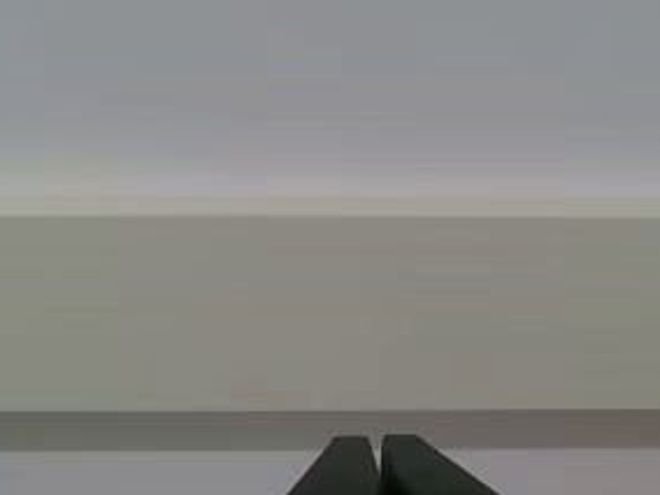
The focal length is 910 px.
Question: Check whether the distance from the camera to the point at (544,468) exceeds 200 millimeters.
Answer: yes

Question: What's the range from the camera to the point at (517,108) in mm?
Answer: 409 millimeters

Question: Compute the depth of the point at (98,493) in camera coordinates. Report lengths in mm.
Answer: 440 millimeters

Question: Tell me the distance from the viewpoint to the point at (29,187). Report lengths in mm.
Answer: 404 millimeters

